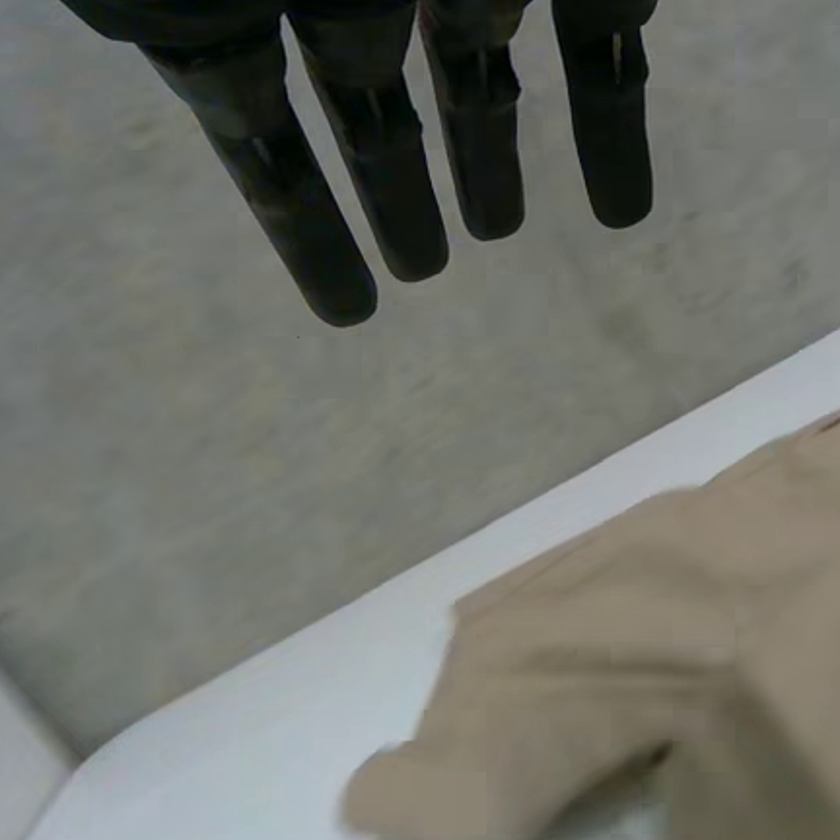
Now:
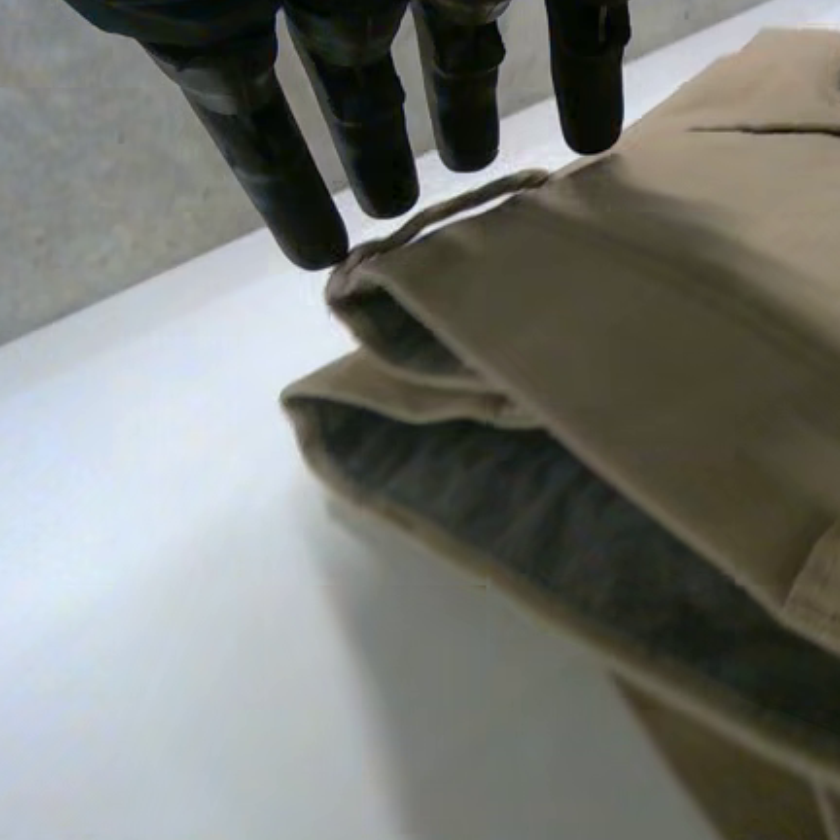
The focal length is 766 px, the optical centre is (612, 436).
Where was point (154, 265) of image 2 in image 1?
[539, 487]
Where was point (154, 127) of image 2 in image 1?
[547, 387]
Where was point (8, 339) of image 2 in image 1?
[444, 546]
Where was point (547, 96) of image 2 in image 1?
[836, 328]
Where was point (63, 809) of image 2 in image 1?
out of view
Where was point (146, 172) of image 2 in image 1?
[539, 419]
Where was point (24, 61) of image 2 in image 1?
[474, 355]
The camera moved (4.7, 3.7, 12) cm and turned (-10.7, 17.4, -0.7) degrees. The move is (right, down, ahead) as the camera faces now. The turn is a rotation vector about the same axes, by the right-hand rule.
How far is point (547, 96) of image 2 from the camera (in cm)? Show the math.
Same point in image 1: (836, 328)
Lens distortion: small
Without the rotation = (836, 328) rotated by (10.7, -17.4, 0.7) degrees = (603, 185)
Disparity in y = 185 - 96 = 89 px
Pixels from centre = 185 - 436 = -251 px
Depth = (focal length × move down - pixels from centre × move ahead) / disparity = (766 × 3.7 - (-251) × 12) / 89 = (2834.2 - (-3012)) / 89 = 5846.2 / 89 = 65.7 cm
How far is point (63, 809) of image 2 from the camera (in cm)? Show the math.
Same point in image 1: out of view, so can't triangulate
Depth by eye ≈ 24.3 cm
